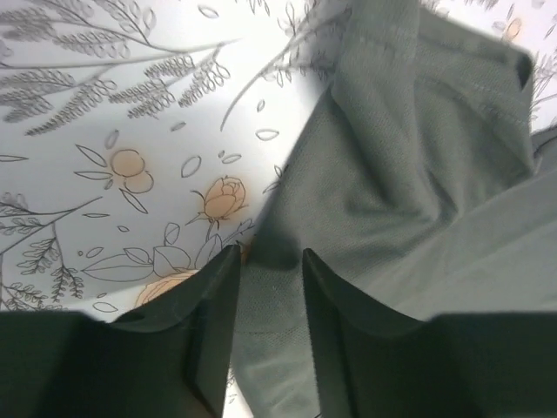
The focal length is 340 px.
Q1. what is distance of the spot at (547, 197) to the camera
A1. Approx. 21.8 cm

Q2. From the camera's point of view, is the spot at (426, 149) more than 38 cm away?
A2. No

Q3. How far is the spot at (547, 197) from the spot at (426, 167)?
A3. Approx. 12.2 cm

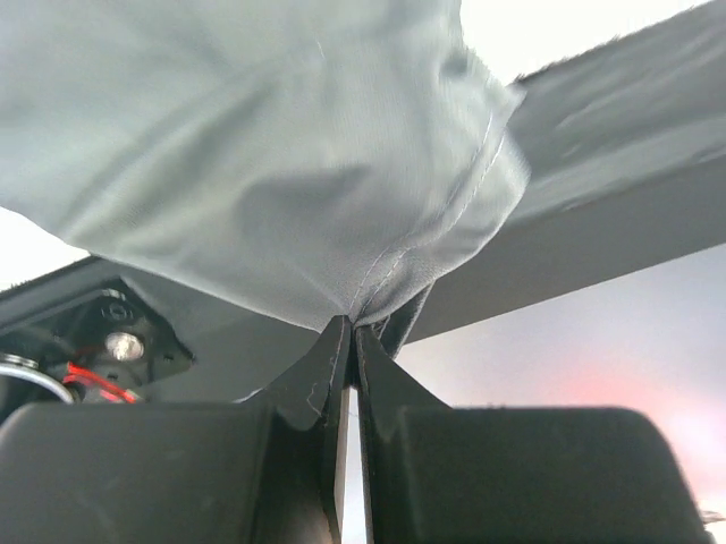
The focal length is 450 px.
Q4. what is distance of the spot at (157, 167) to the camera
A4. Approx. 18.3 cm

Q5. From the camera's point of view, is the spot at (361, 353) more than 20 cm away?
A5. No

Q6. How far is the spot at (314, 249) from the spot at (584, 98)?
A6. Approx. 12.7 cm

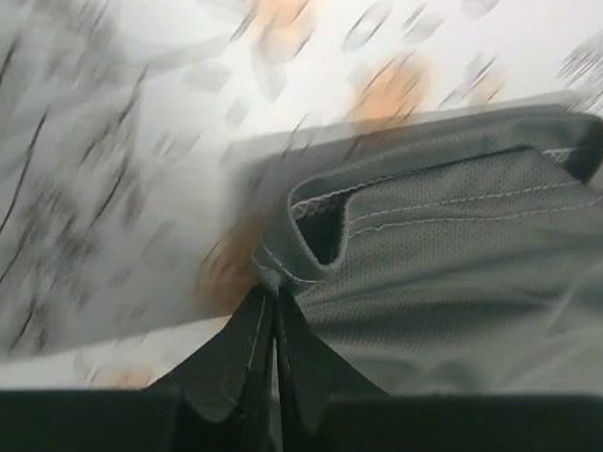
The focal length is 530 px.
Q7. what is distance of the spot at (417, 228) to the camera
A7. Approx. 15.8 cm

Q8. From the camera's point of view, is the spot at (251, 390) more than 3.5 cm away?
A8. Yes

Q9. How far is the spot at (352, 83) from the spot at (417, 228)?
A9. Approx. 5.2 cm

